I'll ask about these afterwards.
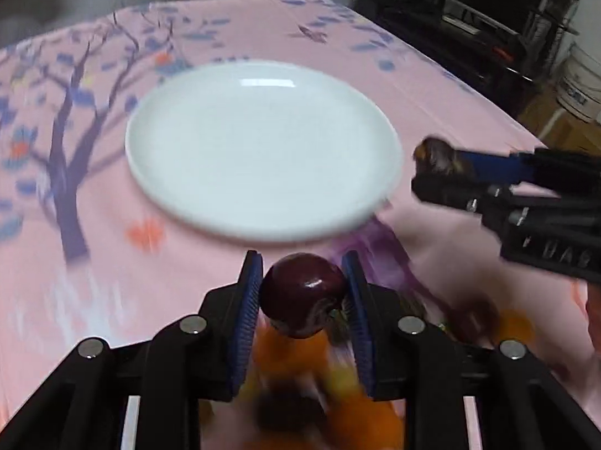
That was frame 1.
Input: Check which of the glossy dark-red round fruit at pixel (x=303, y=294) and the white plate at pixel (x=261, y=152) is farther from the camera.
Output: the white plate
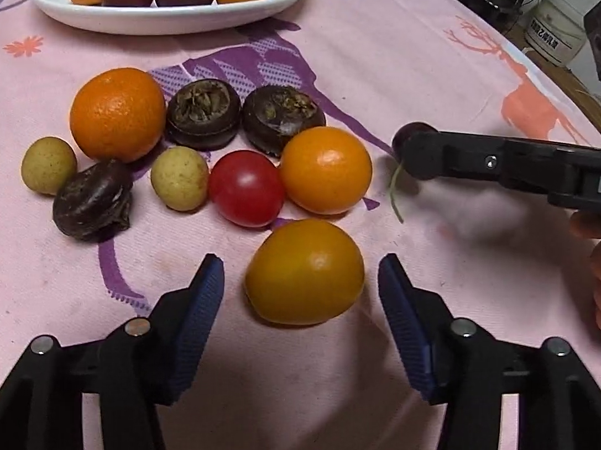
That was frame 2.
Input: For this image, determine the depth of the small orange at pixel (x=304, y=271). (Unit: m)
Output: 0.101 meters
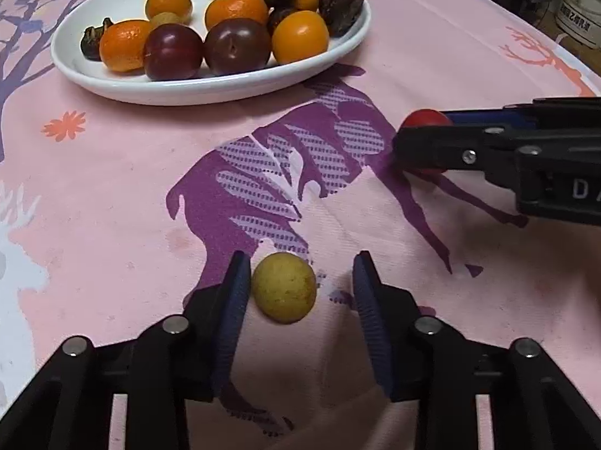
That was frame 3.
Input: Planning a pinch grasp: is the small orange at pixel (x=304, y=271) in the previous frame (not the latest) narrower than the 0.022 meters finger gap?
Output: nope
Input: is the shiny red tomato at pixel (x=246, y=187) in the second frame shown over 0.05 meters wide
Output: nope
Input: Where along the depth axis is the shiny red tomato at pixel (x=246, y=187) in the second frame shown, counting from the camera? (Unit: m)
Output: 0.124 meters
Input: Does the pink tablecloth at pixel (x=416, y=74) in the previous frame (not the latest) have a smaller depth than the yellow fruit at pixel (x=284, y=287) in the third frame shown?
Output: nope
